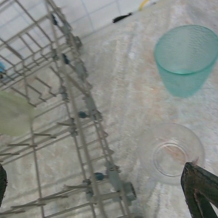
Please estimate how far the light blue cup near x=186, y=59 lies ahead of the gripper tips along its pointing axis. Use mm. 242mm
in my own camera frame should I move up or down so I'm pointing straight at the light blue cup near x=186, y=59 Up
Does the light blue cup near x=186, y=59 lie left or right of the jaws? Right
